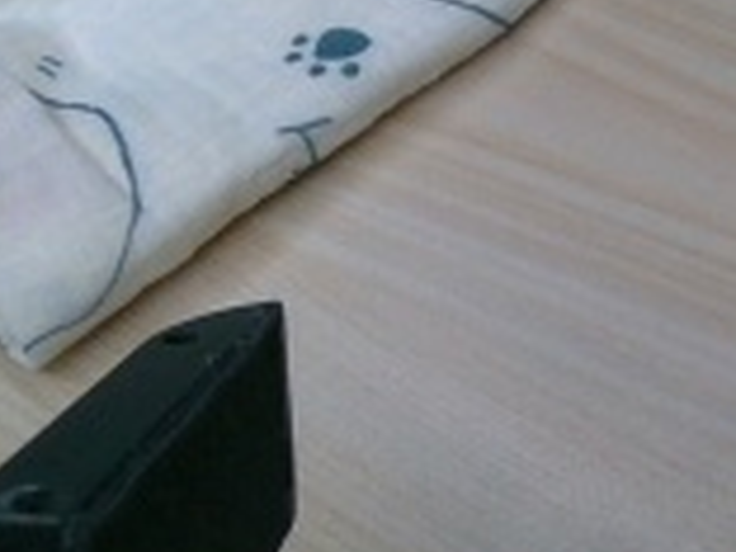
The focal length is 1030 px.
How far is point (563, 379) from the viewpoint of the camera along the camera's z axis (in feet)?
0.505

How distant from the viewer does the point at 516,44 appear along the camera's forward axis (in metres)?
0.204

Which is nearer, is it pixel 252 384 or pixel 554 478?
pixel 252 384

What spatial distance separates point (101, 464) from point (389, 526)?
0.265ft

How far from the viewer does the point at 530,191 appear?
0.179 m

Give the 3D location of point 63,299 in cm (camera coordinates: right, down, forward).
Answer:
(-4.5, 0.4, 16.8)

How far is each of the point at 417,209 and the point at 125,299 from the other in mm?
49

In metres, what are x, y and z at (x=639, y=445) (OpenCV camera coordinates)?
(0.039, 0.025, 0.145)

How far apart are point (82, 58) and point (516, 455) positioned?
0.113 metres

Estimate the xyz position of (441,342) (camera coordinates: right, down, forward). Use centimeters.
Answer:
(1.2, 1.0, 16.3)

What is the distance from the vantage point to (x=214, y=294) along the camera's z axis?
0.179 metres

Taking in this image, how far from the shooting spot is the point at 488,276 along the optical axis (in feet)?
0.555

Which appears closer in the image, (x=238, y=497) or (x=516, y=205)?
(x=238, y=497)

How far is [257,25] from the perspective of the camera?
0.200m

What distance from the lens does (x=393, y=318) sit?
0.168 metres

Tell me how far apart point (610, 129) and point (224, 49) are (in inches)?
2.85

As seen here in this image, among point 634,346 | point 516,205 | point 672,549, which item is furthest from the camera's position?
point 516,205

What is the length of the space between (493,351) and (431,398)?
0.012m

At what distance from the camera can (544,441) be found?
14.8 centimetres

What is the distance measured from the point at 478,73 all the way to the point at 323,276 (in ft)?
0.178

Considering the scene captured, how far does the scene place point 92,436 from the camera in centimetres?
7.6

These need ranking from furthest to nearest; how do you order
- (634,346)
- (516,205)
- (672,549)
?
(516,205)
(634,346)
(672,549)

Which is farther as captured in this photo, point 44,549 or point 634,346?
point 634,346
